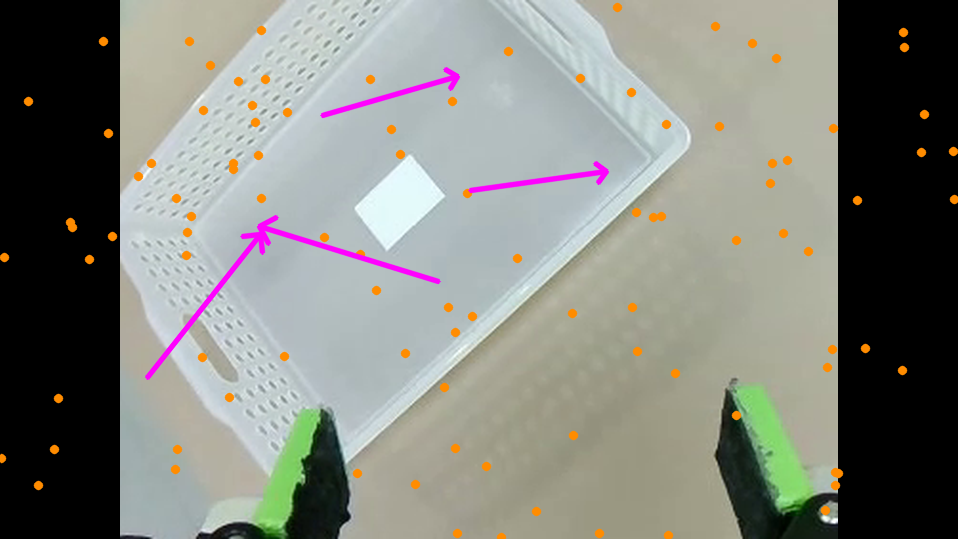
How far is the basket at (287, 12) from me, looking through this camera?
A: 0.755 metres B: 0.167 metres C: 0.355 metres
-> C
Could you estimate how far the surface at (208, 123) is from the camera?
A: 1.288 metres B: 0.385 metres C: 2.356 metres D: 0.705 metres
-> B
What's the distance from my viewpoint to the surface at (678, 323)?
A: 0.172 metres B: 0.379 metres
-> B
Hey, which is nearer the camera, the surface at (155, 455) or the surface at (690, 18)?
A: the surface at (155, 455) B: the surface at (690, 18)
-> B
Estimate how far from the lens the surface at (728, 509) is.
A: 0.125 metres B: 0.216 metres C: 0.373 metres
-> C
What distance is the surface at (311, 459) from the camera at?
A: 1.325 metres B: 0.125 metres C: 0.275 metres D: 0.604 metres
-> B
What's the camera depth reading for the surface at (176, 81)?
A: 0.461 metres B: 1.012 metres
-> A
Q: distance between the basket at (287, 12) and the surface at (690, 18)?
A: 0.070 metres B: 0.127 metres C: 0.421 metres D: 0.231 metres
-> D
